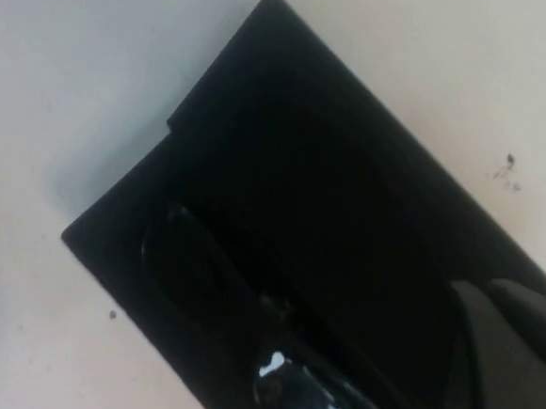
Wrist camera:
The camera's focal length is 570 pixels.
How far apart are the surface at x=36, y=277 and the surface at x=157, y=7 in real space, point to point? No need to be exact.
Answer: 16 cm
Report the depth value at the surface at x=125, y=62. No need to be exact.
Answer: 31 cm
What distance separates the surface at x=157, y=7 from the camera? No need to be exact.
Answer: 31 cm
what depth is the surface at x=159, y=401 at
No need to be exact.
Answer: 28 cm
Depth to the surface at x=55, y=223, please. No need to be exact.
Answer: 31 cm
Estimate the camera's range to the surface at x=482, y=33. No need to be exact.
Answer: 28 cm
